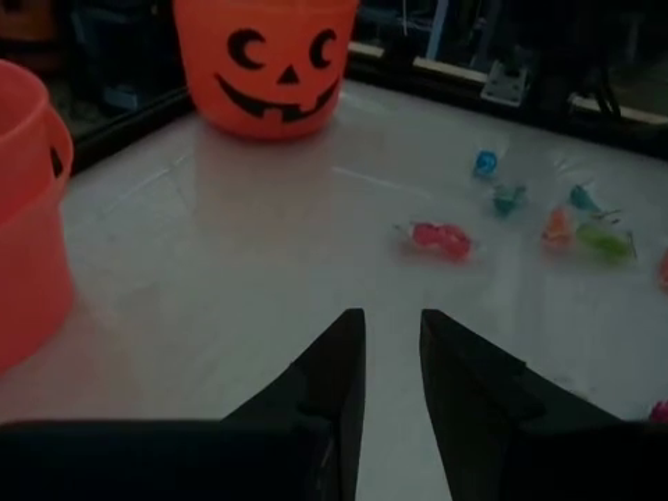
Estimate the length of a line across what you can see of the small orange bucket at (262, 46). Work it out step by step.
Physical size ≈ 14.1 cm
Opposite edges: (185, 69), (343, 69)
Size in the image = 343 - 185 = 158 px
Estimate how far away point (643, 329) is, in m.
0.30
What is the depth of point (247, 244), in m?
0.32
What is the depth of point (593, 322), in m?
0.30
